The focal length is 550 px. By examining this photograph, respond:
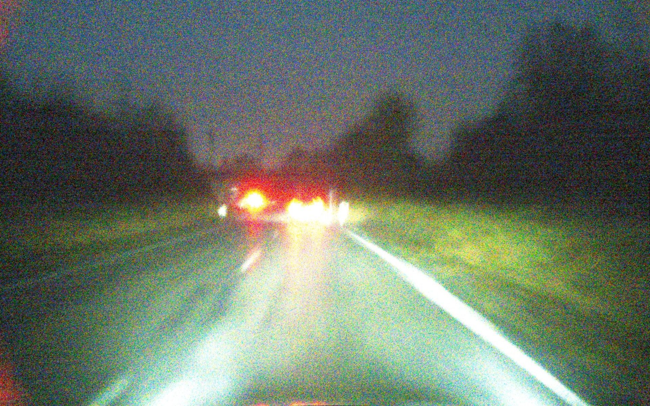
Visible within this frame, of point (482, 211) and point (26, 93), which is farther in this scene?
point (26, 93)

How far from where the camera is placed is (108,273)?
11.4 meters

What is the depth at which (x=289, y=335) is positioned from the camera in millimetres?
6241

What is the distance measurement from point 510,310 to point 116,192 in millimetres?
27562

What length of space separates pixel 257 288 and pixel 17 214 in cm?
1331

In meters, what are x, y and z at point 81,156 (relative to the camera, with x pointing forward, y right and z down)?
(24.78, -11.29, -1.85)

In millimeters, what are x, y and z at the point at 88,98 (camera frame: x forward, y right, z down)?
(25650, -11367, -4535)

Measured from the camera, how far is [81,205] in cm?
2483

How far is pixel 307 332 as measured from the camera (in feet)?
20.9

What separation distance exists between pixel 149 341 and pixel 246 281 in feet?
14.7

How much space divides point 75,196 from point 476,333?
21.5 metres

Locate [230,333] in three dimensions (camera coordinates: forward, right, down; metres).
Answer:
(6.38, -1.17, 1.48)

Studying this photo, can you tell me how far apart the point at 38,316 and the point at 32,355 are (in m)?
2.12

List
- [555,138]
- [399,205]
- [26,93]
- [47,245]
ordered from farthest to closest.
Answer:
[399,205] → [26,93] → [555,138] → [47,245]

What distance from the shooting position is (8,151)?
21.4m

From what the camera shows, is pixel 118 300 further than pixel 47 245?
No

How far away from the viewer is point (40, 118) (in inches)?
844

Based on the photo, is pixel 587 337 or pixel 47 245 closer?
pixel 587 337

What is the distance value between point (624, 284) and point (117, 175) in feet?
85.9

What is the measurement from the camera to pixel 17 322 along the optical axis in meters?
6.85

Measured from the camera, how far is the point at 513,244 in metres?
17.2

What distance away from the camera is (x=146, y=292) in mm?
9094

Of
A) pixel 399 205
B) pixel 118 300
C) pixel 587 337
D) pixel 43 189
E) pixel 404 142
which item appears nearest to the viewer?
pixel 587 337
